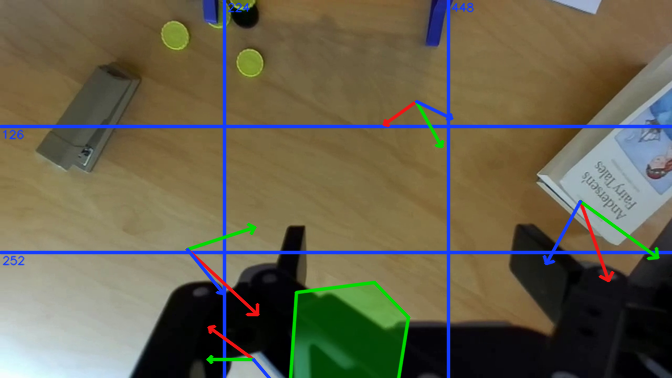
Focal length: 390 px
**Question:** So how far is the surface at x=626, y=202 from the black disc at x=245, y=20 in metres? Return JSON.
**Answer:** {"result_m": 0.494}

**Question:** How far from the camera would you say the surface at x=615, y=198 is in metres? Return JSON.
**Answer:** {"result_m": 0.447}

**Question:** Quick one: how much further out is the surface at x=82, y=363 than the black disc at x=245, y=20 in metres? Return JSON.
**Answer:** {"result_m": 0.103}

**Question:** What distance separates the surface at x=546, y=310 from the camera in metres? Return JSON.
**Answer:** {"result_m": 0.132}

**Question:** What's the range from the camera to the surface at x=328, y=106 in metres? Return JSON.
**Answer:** {"result_m": 0.481}

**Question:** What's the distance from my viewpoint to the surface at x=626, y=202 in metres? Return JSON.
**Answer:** {"result_m": 0.451}

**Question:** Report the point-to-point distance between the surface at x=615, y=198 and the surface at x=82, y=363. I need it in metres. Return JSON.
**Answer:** {"result_m": 0.740}

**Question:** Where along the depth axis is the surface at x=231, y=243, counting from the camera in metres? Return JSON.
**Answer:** {"result_m": 0.517}

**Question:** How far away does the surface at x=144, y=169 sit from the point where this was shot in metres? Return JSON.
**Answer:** {"result_m": 0.497}

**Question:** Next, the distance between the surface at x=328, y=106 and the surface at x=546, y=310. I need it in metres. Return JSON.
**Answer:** {"result_m": 0.388}

